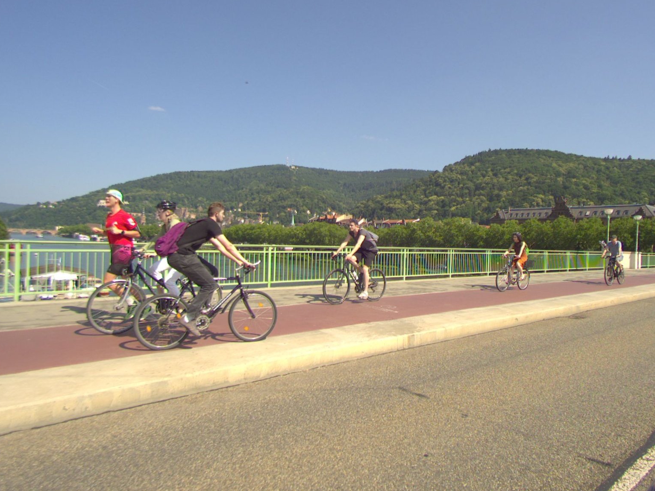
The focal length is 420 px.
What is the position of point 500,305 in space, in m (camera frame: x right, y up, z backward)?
(3.74, -1.25, -8.97)

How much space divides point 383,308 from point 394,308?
26cm

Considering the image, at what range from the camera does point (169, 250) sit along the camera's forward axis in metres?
4.88

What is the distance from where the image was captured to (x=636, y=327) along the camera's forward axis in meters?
7.88

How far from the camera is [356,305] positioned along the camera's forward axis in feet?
27.5

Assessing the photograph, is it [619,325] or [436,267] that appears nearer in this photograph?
[619,325]

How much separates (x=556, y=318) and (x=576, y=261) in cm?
1531

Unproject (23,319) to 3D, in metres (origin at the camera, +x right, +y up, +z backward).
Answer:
(-4.37, -1.03, -6.40)

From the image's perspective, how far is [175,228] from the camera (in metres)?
5.05

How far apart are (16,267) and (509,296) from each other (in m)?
10.4

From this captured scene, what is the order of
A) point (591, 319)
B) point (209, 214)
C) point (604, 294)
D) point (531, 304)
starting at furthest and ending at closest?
point (604, 294) → point (531, 304) → point (591, 319) → point (209, 214)

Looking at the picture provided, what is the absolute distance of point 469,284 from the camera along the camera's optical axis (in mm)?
13034

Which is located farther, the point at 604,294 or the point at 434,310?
the point at 604,294

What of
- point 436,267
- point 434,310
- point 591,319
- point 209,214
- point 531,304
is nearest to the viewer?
point 209,214

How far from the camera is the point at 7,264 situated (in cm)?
767

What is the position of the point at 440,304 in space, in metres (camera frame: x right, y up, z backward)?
(2.36, -1.18, -8.74)

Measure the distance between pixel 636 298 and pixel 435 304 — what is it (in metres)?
7.69

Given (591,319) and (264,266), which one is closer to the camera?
(591,319)

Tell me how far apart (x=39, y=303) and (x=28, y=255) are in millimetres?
877

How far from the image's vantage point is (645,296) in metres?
12.6

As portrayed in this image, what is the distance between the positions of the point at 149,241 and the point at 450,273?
12171 mm

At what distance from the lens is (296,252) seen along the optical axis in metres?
11.1

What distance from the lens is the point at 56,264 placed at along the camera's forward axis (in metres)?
8.08
